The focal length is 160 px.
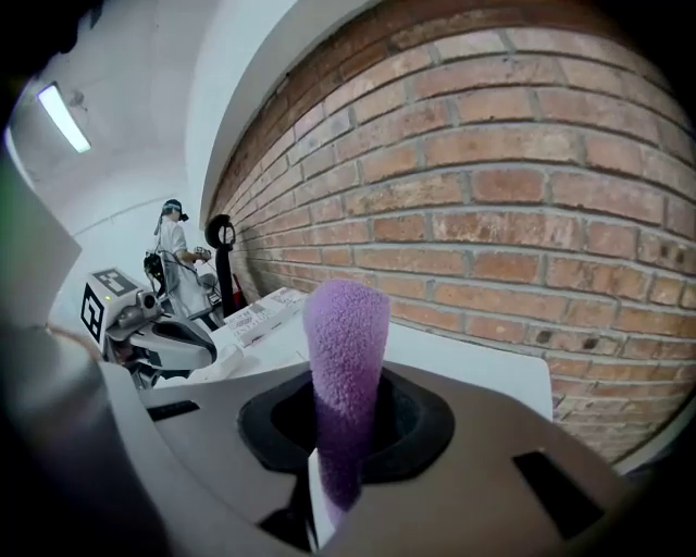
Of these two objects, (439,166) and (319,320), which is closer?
(319,320)

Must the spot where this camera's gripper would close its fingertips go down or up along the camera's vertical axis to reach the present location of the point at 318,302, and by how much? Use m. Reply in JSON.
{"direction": "up", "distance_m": 0.041}

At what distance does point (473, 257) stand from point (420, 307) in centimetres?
14.6

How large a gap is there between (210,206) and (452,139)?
1.97 meters

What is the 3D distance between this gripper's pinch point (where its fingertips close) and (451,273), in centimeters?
24.8

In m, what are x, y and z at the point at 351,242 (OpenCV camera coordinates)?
(0.006, -0.083, 0.378)

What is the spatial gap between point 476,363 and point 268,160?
79.4cm

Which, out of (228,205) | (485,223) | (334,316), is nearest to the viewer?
(334,316)

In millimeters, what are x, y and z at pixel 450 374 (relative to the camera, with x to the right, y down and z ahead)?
(168, 161, 224)

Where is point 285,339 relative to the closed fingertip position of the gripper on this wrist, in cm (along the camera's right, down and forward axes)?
(-15.5, 10.6, 28.1)

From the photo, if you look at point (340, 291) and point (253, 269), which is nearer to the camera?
point (340, 291)

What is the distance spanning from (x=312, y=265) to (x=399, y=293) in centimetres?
29.6

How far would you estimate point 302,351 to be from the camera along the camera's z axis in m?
0.34

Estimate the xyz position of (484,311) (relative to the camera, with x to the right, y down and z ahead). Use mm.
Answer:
(240, 61, 240)

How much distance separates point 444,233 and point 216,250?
2.647 feet

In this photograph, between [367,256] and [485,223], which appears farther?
[367,256]

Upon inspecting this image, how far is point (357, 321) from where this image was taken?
2.67 inches

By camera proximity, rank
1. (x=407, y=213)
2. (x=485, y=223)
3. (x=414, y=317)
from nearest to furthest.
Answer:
(x=485, y=223)
(x=407, y=213)
(x=414, y=317)

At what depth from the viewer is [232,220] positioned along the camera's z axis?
3.238ft

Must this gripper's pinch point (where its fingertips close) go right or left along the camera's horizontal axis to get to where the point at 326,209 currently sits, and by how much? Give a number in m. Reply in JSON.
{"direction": "left", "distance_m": 0.049}

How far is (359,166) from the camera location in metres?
0.29

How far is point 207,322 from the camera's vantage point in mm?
982

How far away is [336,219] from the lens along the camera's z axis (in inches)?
14.98

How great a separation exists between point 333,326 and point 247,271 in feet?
4.28

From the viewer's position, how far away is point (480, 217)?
0.651 ft

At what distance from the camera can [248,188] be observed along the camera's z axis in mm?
644

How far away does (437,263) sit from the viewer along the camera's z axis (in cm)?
27.0
